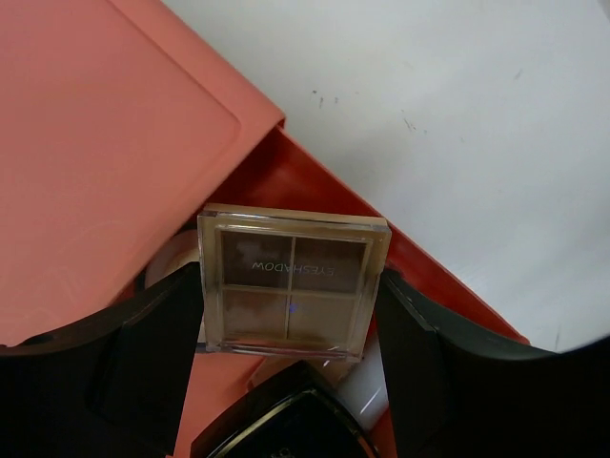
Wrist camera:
Straight-line distance, the spot at pixel x=30, y=243 to the orange drawer box near x=95, y=143: 1.5 in.
From the viewpoint of this photo, the orange drawer box near x=95, y=143 is 4.8 in away.
The range from the camera to the black compact near x=286, y=420 is 6.1 in.
Looking at the spot at pixel x=508, y=156 and the spot at pixel x=222, y=147, the one further back is the spot at pixel x=508, y=156.
The camera sees the spot at pixel x=30, y=243 at a depth of 4.8 in.
